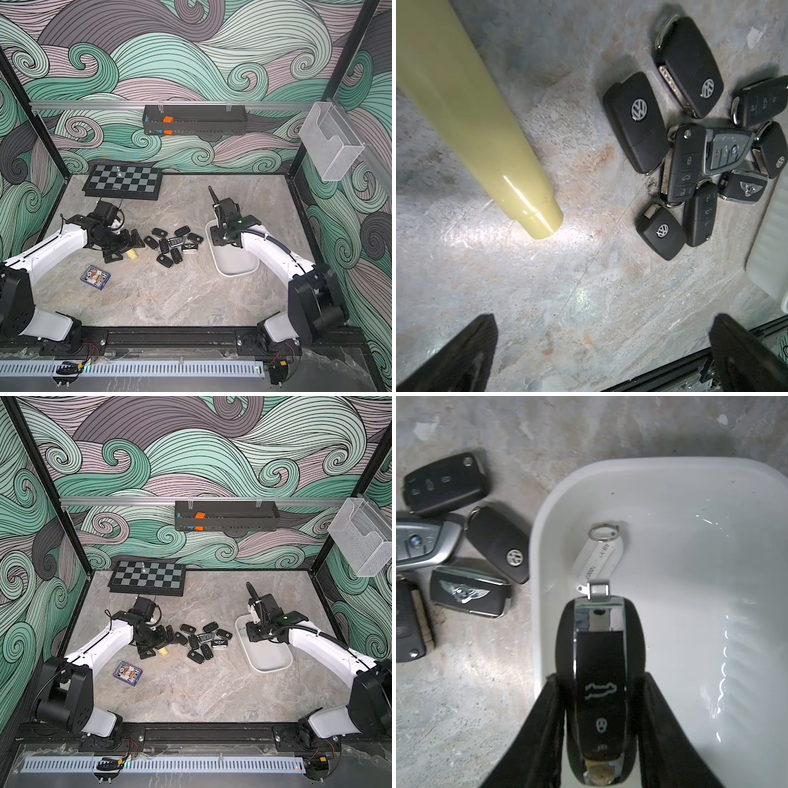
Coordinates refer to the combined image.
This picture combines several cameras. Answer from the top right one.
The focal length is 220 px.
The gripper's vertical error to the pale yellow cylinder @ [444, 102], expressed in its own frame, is 81 millimeters up.
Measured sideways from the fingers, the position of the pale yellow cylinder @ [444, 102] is 62 millimeters left.
